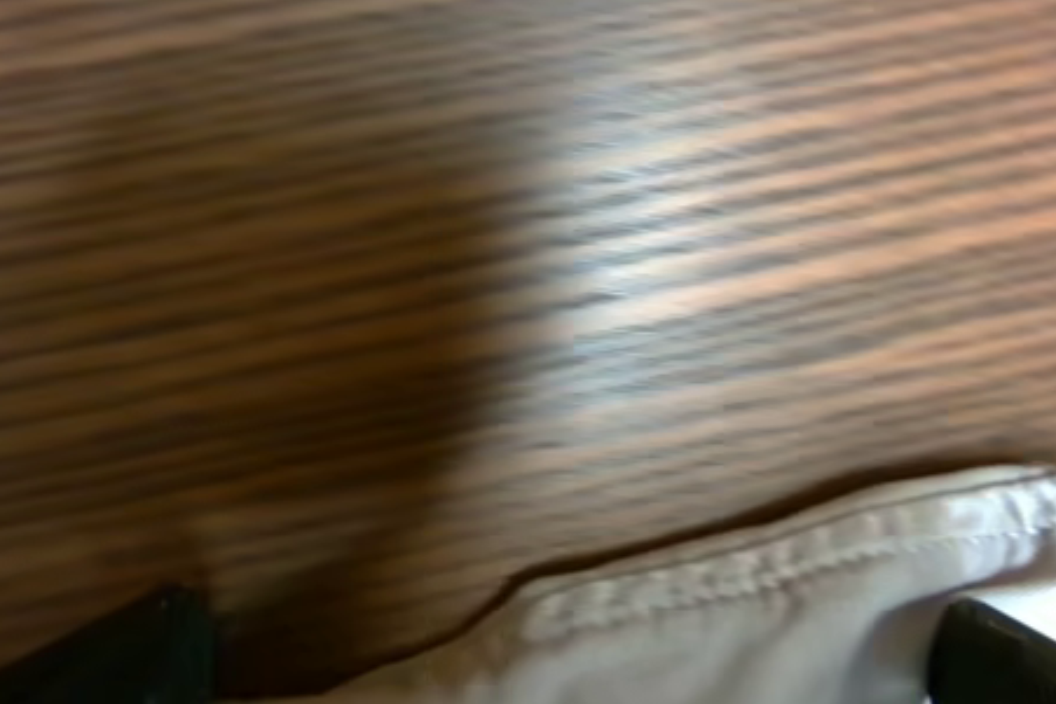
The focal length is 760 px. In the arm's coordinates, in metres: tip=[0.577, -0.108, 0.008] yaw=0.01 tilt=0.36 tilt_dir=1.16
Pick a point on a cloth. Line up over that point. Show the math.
Cloth: at (717, 660)
Where the gripper would land: (560, 599)
Gap right in the picture ~ 0.021 m
Gap up in the picture ~ -0.009 m
Picture right, in the arm's axes = (cos(yaw), sin(yaw)) = (cos(0.01), sin(0.01)) = (1.000, 0.010)
Picture up, in the arm's axes = (-sin(yaw), cos(yaw)) = (-0.010, 1.000)
Move = gap right * picture right + gap up * picture up = 0.021 * (1.000, 0.010) + (-0.009) * (-0.010, 1.000) = (0.021, -0.009) m
Goal = tip + move = (0.577, -0.108) + (0.021, -0.009) = (0.598, -0.117) m
Length of the move = sqrt(0.021**2 + (-0.009)**2) = 0.023 m
Already lined up (within 0.02 m)? 0.023 >= 0.02, so no
